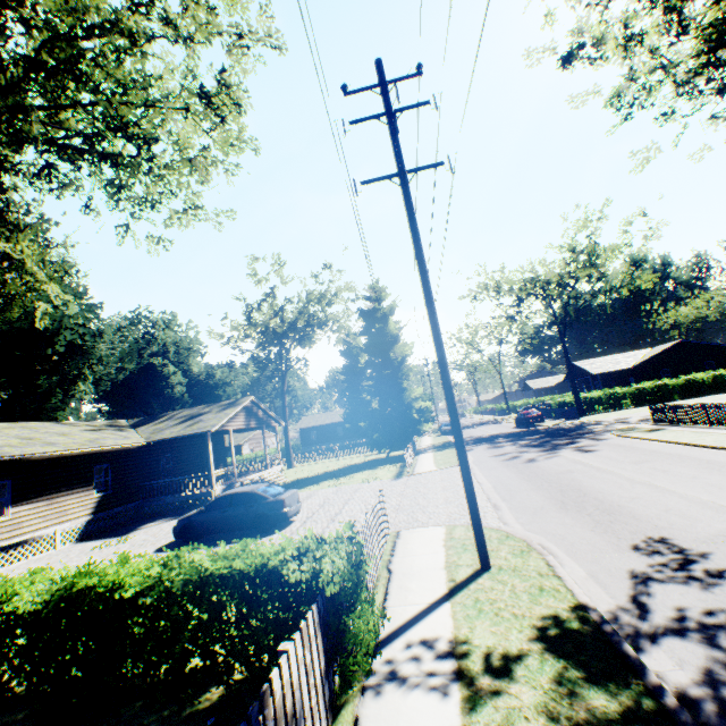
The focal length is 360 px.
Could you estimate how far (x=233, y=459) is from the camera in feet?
78.3

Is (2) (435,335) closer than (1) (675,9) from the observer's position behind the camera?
Yes

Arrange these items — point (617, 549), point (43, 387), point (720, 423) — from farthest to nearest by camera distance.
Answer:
point (43, 387)
point (720, 423)
point (617, 549)

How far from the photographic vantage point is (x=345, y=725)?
3.97 metres

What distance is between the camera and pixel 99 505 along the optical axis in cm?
1936

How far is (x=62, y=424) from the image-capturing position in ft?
74.1

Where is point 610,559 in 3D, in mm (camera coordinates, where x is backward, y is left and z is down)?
(-6855, -4681, 3717)

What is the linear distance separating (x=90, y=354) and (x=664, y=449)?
36.0 m

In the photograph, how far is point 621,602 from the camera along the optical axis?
5.49 meters

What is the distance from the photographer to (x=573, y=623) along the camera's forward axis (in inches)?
198

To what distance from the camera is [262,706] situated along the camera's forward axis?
9.59 ft

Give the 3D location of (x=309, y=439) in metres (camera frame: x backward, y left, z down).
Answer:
(-66.31, 9.84, 13.99)

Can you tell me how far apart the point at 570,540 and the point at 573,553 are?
0.64 m

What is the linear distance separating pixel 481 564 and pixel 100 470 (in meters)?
24.5

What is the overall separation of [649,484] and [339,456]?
104 feet

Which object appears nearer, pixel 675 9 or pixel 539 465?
pixel 675 9

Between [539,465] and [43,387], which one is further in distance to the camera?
[43,387]

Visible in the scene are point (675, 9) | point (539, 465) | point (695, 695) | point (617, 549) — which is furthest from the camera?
point (539, 465)

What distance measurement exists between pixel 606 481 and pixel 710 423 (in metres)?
12.1

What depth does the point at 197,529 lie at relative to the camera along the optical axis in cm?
1373

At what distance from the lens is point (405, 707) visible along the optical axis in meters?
4.09

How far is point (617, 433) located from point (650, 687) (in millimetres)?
21782

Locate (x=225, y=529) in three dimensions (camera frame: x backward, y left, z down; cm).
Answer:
(-1359, 516, 622)
